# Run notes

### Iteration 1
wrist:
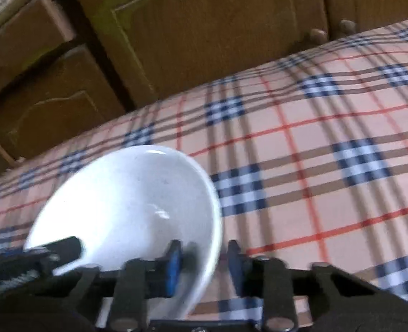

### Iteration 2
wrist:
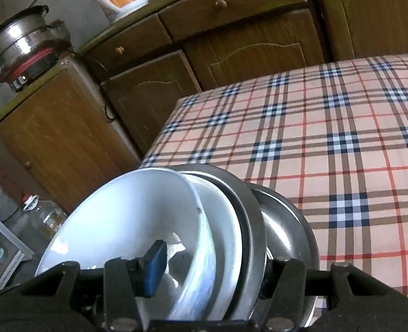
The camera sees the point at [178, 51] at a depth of 0.710 meters.
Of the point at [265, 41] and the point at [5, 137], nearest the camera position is the point at [265, 41].
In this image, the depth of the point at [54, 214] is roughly 1.006 meters.
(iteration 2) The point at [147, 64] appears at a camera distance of 0.773 meters.
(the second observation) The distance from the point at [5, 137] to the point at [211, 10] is 0.861 meters.
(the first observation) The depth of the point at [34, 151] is 0.560 meters.
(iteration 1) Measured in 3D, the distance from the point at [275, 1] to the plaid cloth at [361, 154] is 0.285 meters.
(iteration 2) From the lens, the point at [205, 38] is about 0.663 meters away.
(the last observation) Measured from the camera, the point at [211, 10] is 0.581 meters away.
